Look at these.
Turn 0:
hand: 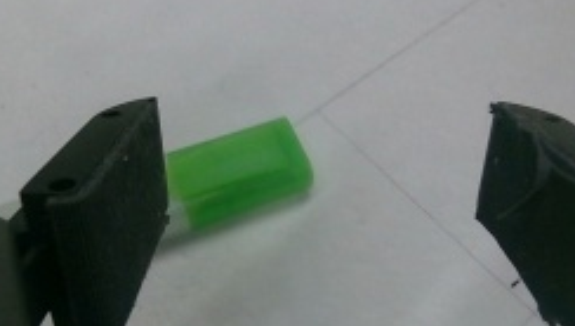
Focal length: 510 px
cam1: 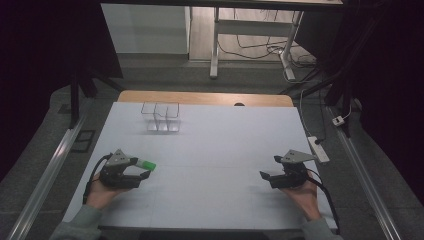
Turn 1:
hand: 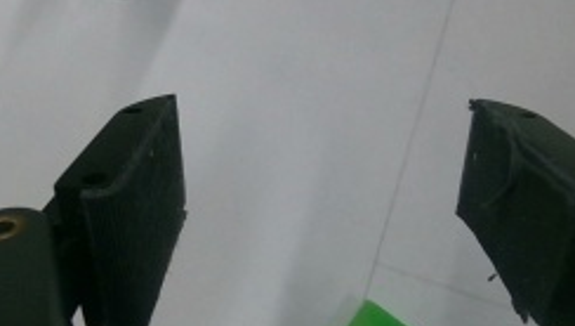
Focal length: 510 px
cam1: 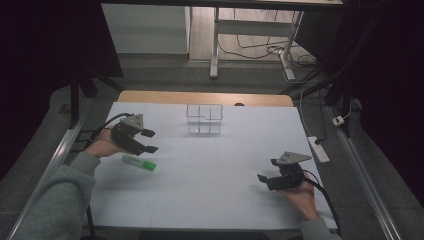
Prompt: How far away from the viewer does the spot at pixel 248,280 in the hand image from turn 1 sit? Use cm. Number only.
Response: 20

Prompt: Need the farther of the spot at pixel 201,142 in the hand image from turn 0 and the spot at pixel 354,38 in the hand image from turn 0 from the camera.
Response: spot at pixel 354,38 in the hand image from turn 0

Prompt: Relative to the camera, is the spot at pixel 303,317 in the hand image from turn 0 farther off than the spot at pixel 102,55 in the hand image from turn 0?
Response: no

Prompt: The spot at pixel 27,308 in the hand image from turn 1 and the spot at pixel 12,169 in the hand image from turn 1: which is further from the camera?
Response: spot at pixel 12,169 in the hand image from turn 1

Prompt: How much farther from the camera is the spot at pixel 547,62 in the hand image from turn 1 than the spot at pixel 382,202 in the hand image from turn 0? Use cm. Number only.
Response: 6

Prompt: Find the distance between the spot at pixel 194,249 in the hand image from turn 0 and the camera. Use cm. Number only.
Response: 15

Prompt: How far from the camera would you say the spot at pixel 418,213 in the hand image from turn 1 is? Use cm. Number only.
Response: 21

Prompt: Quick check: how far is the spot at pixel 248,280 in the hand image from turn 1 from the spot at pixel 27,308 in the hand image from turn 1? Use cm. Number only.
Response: 14

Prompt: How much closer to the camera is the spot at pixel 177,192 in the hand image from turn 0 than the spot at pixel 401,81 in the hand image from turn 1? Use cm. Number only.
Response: 8

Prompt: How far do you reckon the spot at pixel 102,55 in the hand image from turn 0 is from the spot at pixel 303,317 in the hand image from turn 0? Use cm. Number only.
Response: 12

